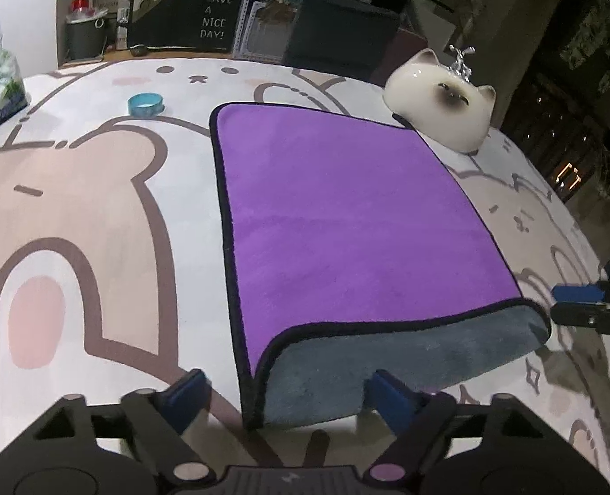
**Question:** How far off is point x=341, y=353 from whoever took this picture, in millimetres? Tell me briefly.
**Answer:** The distance from the camera to point x=341, y=353 is 176 millimetres.

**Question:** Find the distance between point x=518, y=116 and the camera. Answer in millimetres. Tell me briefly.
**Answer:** In this image, the depth of point x=518, y=116 is roughly 2411 millimetres.

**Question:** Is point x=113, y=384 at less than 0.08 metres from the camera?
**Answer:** No.

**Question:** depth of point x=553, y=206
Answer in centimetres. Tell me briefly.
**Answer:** The estimated depth of point x=553, y=206 from the camera is 53.0 centimetres.

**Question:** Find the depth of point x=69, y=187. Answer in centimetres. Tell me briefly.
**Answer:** Measured from the camera, point x=69, y=187 is 21.4 centimetres away.

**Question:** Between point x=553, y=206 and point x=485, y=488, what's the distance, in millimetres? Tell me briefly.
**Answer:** In the real scene, point x=553, y=206 and point x=485, y=488 are separated by 687 millimetres, point to point.

